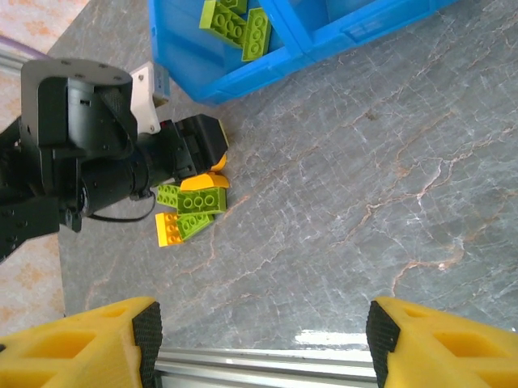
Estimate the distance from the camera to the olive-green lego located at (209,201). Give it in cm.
About 42.6cm.
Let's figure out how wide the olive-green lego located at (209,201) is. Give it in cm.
Just about 3.2cm.
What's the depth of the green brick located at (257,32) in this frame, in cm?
Roughly 38.7cm from the viewpoint.
